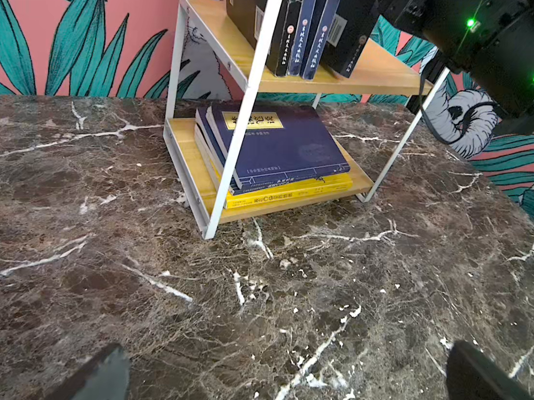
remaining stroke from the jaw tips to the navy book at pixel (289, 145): 37.6 cm
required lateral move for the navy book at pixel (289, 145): right
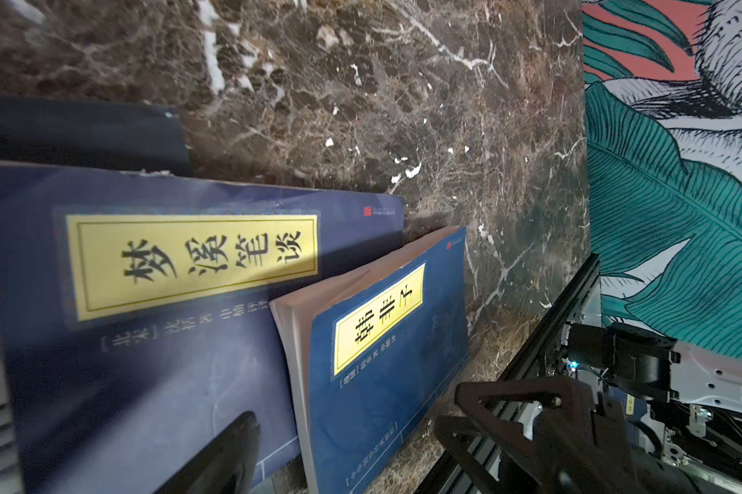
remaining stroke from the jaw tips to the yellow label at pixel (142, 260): 3.0 cm
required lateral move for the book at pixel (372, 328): left
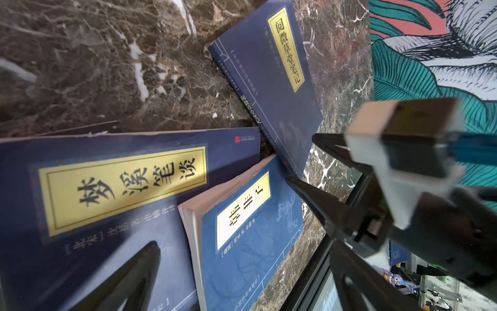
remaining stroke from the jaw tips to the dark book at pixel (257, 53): 16.0 cm
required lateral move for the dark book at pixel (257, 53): right
